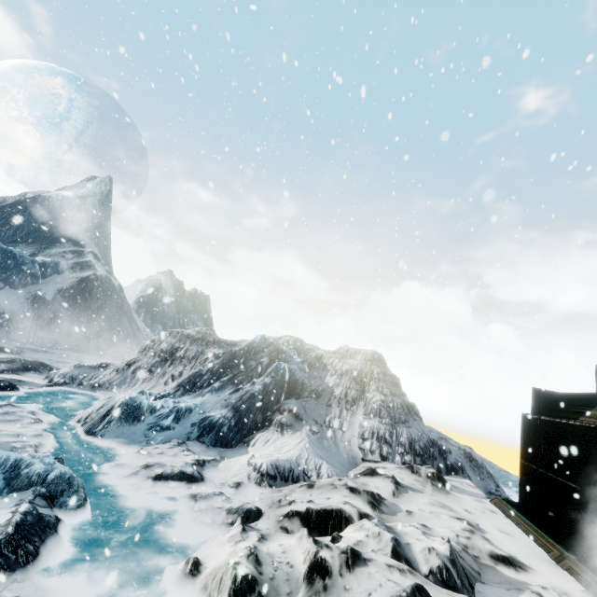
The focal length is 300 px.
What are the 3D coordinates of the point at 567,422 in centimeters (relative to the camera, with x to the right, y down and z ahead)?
(692, 318, 768)

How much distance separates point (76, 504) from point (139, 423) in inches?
211

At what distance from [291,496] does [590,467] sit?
6.93 m

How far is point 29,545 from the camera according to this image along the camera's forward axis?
4.51 m

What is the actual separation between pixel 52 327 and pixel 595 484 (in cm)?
4255

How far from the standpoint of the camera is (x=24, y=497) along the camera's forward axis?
552 centimetres

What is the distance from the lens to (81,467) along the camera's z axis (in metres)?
8.38

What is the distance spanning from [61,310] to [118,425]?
106 feet

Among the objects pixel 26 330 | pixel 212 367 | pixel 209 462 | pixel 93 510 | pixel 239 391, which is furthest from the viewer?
pixel 26 330

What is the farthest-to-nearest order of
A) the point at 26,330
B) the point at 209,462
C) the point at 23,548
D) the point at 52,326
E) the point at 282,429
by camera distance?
the point at 52,326 > the point at 26,330 > the point at 282,429 > the point at 209,462 > the point at 23,548

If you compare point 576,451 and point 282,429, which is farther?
point 282,429

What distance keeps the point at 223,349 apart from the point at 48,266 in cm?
3319

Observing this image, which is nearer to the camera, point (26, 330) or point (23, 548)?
point (23, 548)

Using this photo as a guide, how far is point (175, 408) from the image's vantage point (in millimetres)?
12086

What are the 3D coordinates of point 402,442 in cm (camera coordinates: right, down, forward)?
(434, 602, 1246)

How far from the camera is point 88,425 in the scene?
34.5 feet

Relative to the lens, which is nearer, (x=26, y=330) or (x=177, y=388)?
(x=177, y=388)

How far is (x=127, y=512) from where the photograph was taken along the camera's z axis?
665 cm

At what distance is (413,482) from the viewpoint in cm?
948

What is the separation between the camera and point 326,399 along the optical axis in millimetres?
14945

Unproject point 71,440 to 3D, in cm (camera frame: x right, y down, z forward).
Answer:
(-766, 480, 1006)

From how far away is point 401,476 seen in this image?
983cm

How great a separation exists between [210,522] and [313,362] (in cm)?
1256
